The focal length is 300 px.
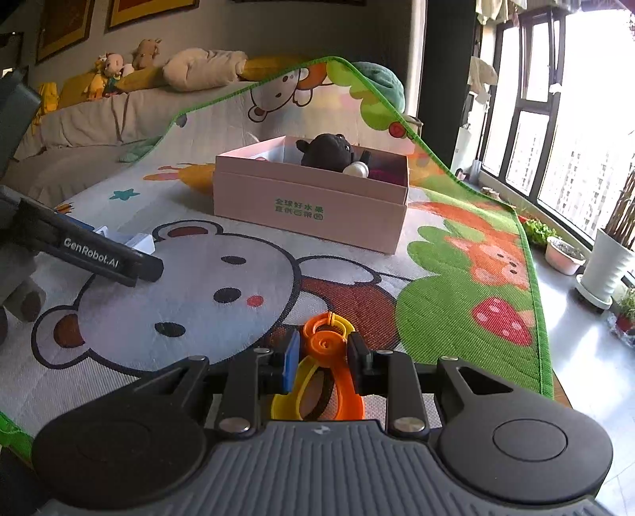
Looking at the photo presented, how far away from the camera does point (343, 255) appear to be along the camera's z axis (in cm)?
27.2

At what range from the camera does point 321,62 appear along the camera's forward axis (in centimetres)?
61.1

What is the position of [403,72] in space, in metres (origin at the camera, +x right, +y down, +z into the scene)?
(0.284, -0.689, 0.847)

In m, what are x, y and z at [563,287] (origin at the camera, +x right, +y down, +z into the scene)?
(1.510, 0.121, 1.392)

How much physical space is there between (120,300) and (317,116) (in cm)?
64.3

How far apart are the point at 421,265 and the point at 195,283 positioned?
202 millimetres

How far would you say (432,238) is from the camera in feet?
1.082

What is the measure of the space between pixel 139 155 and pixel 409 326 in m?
0.994

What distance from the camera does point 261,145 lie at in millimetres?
367

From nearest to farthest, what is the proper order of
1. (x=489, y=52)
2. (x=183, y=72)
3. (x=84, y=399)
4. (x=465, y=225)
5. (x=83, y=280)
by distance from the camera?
1. (x=84, y=399)
2. (x=83, y=280)
3. (x=465, y=225)
4. (x=183, y=72)
5. (x=489, y=52)

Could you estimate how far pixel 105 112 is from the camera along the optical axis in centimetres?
114.5

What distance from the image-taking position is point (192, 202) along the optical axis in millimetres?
345

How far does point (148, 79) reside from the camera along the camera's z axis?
3.581 feet

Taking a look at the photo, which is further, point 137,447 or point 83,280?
point 83,280

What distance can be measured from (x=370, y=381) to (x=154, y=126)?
1571mm

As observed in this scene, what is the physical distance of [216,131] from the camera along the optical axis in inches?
30.60

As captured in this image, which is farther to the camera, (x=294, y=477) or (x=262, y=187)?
(x=262, y=187)

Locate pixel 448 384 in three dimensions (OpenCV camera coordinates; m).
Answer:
(0.036, 0.033, 0.075)

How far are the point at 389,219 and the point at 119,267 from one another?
0.724ft

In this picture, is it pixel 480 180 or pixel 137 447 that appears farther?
pixel 480 180

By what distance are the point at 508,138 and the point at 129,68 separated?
361.0cm

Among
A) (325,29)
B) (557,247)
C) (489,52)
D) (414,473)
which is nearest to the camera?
(414,473)

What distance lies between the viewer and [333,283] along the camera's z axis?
0.765ft
